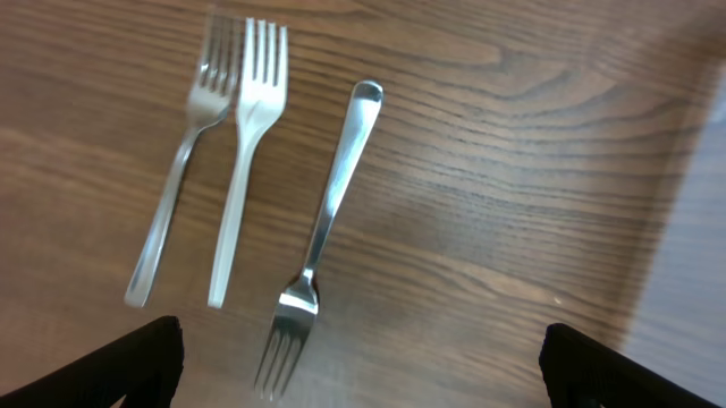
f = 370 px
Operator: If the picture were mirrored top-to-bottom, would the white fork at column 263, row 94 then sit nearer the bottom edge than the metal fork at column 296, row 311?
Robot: Yes
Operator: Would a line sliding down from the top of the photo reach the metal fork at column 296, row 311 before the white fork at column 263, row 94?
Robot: No
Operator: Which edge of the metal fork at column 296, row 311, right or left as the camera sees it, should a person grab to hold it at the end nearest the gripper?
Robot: Right
